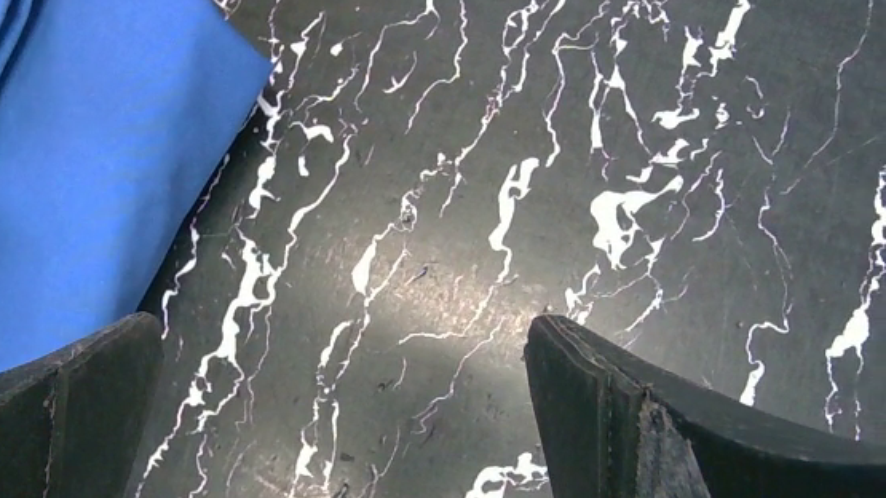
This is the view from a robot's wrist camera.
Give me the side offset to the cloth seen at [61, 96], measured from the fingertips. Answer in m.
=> Around 0.127 metres left.
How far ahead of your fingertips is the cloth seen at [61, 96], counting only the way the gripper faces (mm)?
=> Roughly 147 millimetres ahead of the tips.
